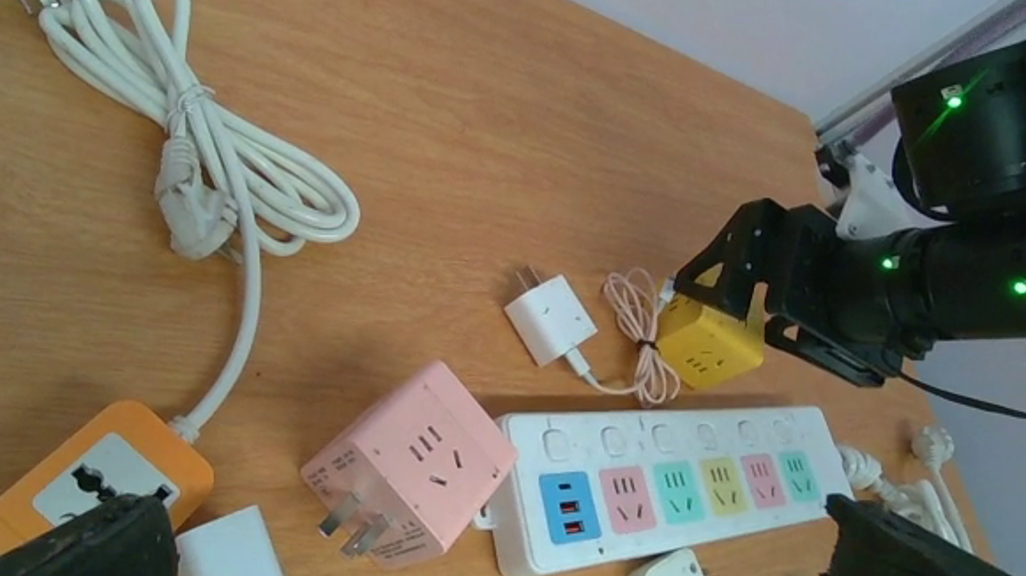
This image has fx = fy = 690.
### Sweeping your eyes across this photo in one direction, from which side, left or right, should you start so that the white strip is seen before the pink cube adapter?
Right.

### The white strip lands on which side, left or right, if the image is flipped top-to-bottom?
Right.

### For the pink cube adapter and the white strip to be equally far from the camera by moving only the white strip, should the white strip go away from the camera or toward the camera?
Toward the camera.

